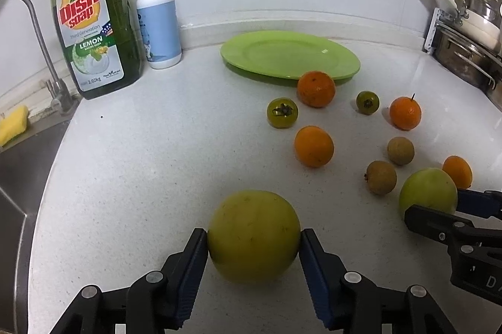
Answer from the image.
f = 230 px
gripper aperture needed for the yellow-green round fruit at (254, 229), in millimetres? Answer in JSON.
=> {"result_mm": 44}
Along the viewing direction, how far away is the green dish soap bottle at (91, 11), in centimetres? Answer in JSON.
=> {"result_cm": 18.4}
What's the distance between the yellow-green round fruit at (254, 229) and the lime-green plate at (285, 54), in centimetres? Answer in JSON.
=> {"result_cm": 33.0}
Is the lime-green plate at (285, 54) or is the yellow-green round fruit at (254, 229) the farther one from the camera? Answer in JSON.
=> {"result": "lime-green plate"}
